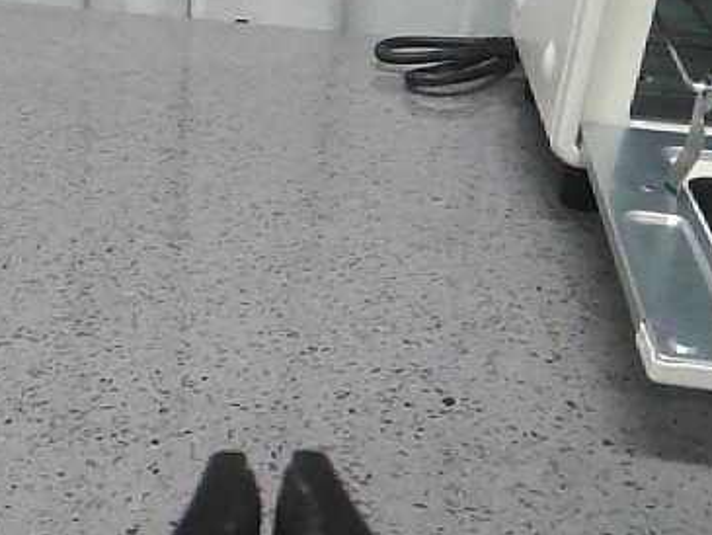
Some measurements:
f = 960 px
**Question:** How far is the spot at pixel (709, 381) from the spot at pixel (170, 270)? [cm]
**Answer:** 18.0 cm

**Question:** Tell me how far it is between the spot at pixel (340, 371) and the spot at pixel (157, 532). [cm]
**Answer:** 8.5 cm

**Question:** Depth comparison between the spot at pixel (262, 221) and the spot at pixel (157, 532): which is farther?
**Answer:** The spot at pixel (262, 221)

